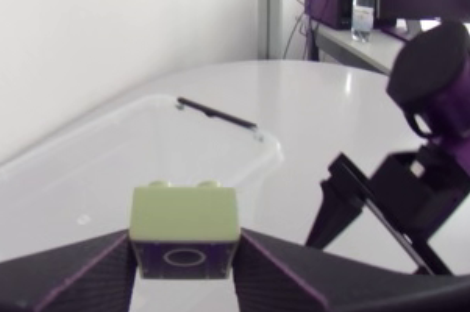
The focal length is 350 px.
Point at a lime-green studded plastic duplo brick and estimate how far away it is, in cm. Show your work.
Location: (185, 219)
Edge pixels: (130, 231), (239, 231)
Apparent size = 239 - 130 = 109 px
Real size ≈ 2.9 cm
Depth = focal length · real size / apparent size = 350 · 2.9 / 109 = 9.3 cm
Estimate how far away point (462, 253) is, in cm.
36.6
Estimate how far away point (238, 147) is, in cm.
36.4
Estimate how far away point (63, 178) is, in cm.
38.0
